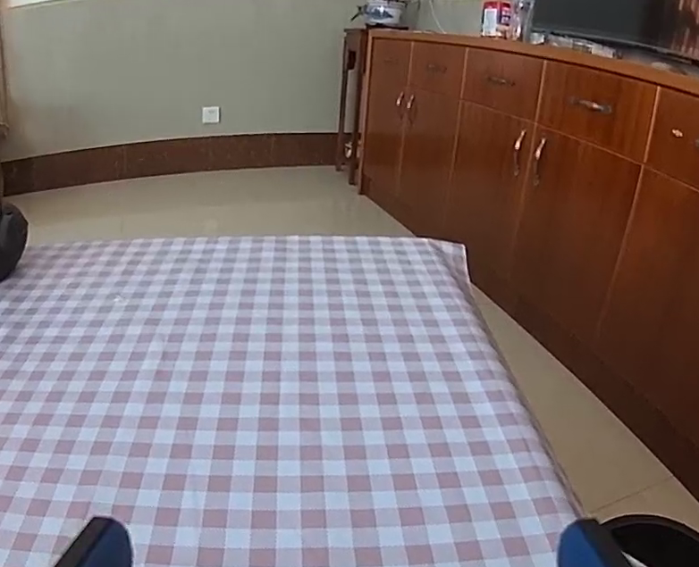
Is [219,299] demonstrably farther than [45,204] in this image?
No

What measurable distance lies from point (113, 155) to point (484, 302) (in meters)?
2.02

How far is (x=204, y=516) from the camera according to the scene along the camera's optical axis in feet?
0.96

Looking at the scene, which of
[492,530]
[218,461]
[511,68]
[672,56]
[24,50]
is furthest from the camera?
[24,50]

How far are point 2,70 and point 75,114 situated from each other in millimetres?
480

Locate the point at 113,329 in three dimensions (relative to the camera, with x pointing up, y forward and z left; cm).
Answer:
(-3.8, 48.1, 22.2)

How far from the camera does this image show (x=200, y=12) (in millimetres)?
2407

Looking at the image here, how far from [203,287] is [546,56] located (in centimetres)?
111.5

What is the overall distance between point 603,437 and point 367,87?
70.64 inches

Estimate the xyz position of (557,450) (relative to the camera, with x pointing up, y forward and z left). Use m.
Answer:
(-0.332, 1.028, -0.431)

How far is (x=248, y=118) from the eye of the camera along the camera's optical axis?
108.33 inches

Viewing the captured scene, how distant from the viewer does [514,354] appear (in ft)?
4.44

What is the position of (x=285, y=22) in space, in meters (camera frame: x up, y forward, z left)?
(1.347, 2.559, 0.312)

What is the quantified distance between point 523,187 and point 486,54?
0.43 m

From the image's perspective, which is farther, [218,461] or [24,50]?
[24,50]

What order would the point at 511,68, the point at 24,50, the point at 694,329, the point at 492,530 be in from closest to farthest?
1. the point at 492,530
2. the point at 694,329
3. the point at 511,68
4. the point at 24,50

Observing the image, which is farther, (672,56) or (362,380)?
(672,56)

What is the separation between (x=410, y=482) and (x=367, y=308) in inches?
9.25

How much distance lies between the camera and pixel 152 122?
259.3cm

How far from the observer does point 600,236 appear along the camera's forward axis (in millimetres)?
1159

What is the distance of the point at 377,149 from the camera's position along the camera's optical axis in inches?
90.92

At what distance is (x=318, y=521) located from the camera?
29.5cm

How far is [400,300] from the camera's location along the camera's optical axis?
556mm
